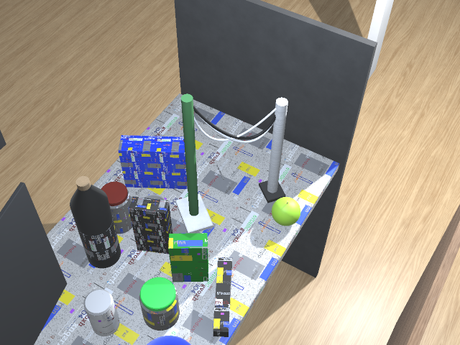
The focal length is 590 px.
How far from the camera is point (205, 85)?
1889 mm

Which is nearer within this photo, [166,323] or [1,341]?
[1,341]

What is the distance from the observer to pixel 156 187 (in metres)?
1.702

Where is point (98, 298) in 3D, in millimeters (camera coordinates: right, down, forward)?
(-300, 287, 1352)

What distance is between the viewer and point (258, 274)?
5.027 feet

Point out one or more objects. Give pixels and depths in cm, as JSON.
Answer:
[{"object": "can", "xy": [101, 312], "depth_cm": 133.1}, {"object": "box", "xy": [222, 297], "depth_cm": 144.1}]

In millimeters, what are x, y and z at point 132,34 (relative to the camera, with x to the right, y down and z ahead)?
(-538, -764, 3283)

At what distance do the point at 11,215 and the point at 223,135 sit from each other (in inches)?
22.21

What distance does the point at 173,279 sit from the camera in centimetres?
150.7

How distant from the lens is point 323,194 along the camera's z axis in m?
1.953

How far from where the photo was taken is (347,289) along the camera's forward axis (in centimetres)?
231.8

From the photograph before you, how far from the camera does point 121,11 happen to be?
341.1cm

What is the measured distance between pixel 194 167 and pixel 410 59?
6.862ft

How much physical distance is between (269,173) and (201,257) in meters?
0.333

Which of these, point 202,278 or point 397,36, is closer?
point 202,278

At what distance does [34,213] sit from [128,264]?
0.472 m

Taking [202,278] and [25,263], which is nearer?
[25,263]

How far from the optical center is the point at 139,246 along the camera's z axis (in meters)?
1.556
